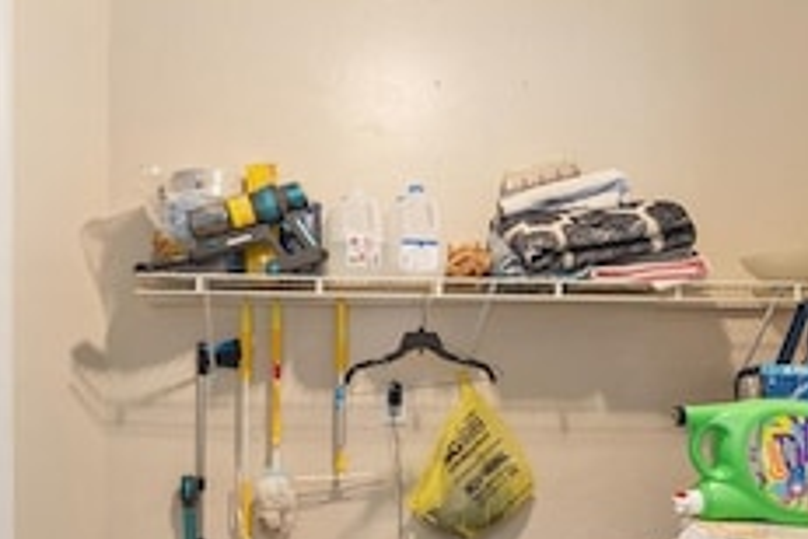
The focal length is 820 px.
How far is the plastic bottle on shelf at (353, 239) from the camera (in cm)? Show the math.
Edges: (355, 190), (355, 276)
Physical span ≈ 22.3 cm
Span in pixels = 276 − 190 = 86 px
Distance = focal length × physical span / span in pixels = 820 × 22.3 / 86 = 212.6 cm
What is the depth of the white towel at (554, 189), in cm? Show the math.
Edges: (497, 200), (629, 184)
Physical span ≈ 34.0 cm
Span in pixels = √((629 − 497)² + (200 − 184)²) = 133 px
Distance = focal length × physical span / span in pixels = 820 × 34.0 / 133 = 209.6 cm
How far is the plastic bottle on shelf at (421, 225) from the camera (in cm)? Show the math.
Edges: (414, 183), (419, 277)
Physical span ≈ 24.1 cm
Span in pixels = √((419 − 414)² + (277 − 183)²) = 94 px
Distance = focal length × physical span / span in pixels = 820 × 24.1 / 94 = 210.2 cm
